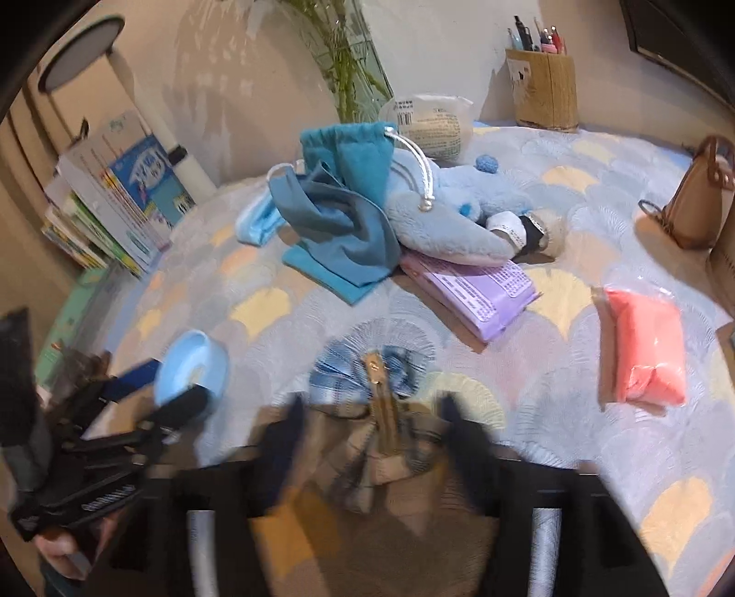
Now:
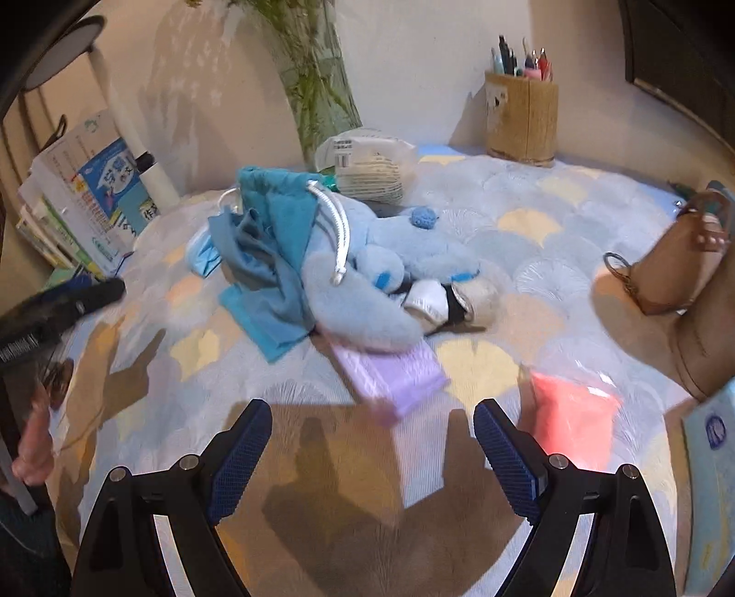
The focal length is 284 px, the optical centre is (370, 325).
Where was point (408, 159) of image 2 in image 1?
[467, 114]
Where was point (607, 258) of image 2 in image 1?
[642, 204]
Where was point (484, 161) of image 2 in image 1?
[517, 130]
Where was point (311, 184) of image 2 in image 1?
[388, 130]
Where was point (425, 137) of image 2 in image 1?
hidden
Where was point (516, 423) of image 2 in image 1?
[599, 335]
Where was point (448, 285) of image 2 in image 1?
[521, 215]
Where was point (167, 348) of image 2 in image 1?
[226, 314]
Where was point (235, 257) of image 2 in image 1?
[307, 207]
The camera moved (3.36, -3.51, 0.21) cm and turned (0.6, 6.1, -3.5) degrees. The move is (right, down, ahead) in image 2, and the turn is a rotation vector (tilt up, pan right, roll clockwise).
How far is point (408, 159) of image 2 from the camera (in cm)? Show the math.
Same point in image 1: (467, 114)
Lens distortion: too large to triangulate
Depth: about 14.3 cm
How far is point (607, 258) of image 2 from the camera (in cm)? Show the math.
Same point in image 1: (642, 204)
Lens distortion: too large to triangulate
Depth: about 16.2 cm
